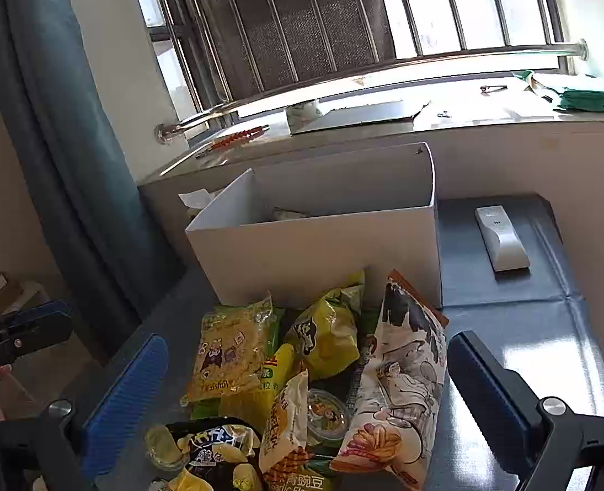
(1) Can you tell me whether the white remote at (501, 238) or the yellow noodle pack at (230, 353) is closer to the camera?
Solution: The yellow noodle pack, by the look of it.
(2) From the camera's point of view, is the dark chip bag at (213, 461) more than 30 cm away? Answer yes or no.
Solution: no
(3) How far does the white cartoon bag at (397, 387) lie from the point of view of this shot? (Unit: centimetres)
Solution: It's 20.4 cm away.
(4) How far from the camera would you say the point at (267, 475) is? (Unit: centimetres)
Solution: Estimated at 19.3 cm.
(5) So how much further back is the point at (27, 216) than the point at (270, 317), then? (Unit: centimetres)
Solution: 51.9 cm, approximately.
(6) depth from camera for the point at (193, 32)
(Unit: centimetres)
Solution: Roughly 102.9 cm.
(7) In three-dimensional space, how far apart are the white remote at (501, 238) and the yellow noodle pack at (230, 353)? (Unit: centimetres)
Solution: 32.4 cm
